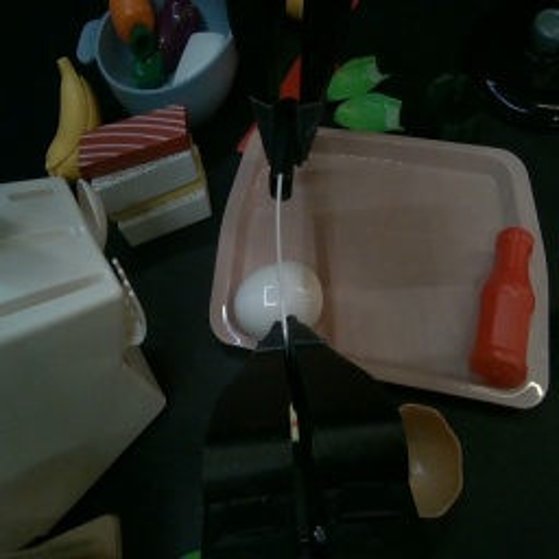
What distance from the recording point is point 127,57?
0.352m

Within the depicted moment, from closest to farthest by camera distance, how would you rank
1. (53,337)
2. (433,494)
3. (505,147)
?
(53,337), (433,494), (505,147)

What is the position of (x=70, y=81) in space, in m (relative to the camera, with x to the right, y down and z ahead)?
(-0.203, -0.144, 0.327)

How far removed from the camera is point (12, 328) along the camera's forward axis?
0.129 meters

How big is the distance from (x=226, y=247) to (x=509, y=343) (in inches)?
8.05

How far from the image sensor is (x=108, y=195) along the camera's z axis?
25.6cm

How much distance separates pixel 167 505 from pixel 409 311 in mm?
199

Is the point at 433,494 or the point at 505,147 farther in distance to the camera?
the point at 505,147

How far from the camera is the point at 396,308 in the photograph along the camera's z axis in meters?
0.257

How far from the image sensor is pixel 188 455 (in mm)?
236

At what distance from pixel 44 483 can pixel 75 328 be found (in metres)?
0.089

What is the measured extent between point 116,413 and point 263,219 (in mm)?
157

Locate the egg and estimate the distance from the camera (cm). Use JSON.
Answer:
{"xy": [258, 300], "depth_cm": 23.0}

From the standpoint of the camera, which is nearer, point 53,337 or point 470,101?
point 53,337

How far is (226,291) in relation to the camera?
262mm

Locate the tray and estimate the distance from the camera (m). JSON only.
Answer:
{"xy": [415, 219], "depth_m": 0.279}

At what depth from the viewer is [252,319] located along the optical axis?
233mm

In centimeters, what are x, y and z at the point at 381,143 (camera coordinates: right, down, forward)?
(8.7, -9.0, 29.6)

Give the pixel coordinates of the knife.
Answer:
(280, 221)

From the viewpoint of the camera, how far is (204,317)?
0.268m
